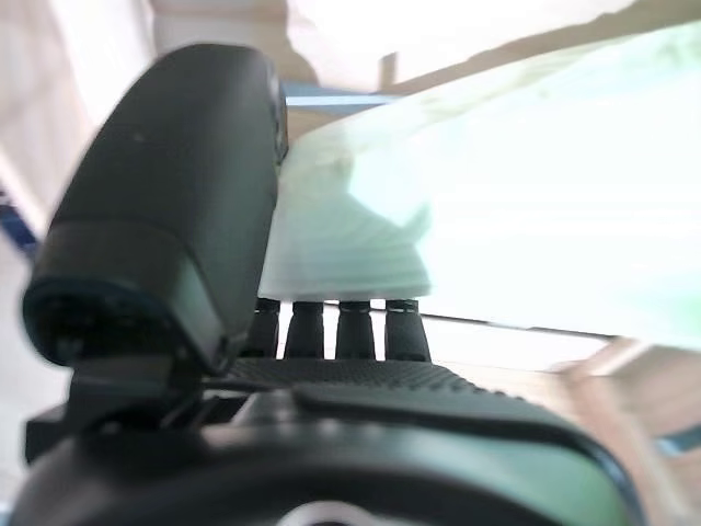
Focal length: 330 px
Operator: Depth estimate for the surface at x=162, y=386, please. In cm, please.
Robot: 4.8 cm.
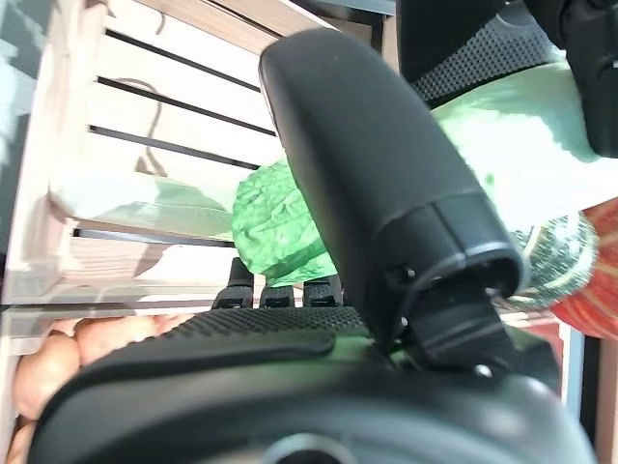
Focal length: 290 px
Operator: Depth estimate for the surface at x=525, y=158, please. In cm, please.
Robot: 12.0 cm.
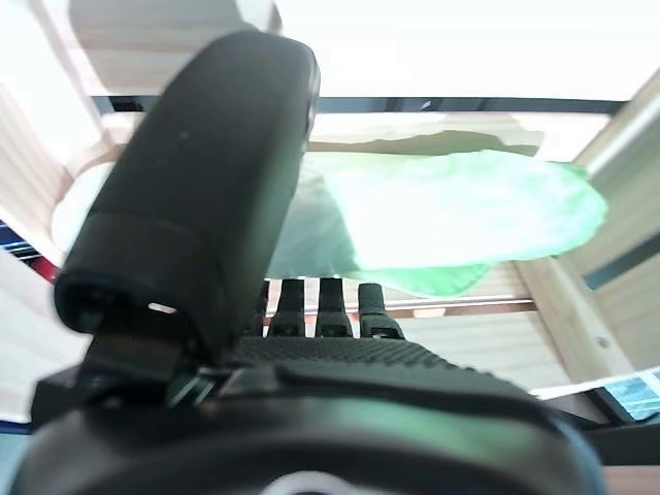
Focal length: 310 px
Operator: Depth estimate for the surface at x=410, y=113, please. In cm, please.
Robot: 17.2 cm.
